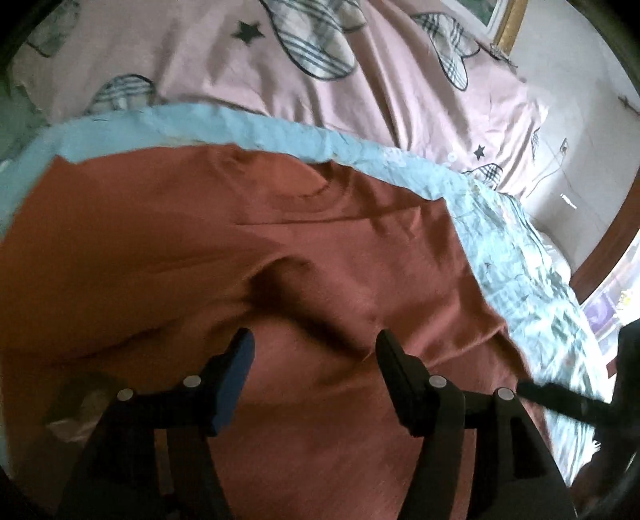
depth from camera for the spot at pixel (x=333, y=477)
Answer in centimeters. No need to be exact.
11 cm
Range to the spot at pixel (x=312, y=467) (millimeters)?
114 mm
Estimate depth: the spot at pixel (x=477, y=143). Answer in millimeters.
448 mm
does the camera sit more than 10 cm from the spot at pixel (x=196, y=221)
yep
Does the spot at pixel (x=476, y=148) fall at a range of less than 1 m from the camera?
yep
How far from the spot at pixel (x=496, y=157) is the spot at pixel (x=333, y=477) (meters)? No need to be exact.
0.75 m
